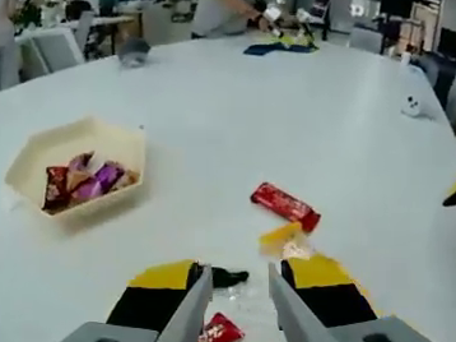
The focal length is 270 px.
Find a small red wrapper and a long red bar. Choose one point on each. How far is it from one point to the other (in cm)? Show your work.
Small red wrapper: at (218, 336), depth ≈ 16.4 cm
Long red bar: at (284, 207), depth ≈ 29.6 cm
Difference in the image plane ≈ 9.9 cm
Depth difference = 29.6 - 16.4 = 13.2 cm
Total distance = sqrt(difference in the image plane^2 + depth difference^2) = sqrt(9.9^2 + 13.2^2) = 16.5 cm
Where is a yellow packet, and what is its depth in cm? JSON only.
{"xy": [282, 239], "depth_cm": 25.1}
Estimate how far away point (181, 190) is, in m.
0.329
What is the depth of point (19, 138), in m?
0.393
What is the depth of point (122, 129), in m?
0.386
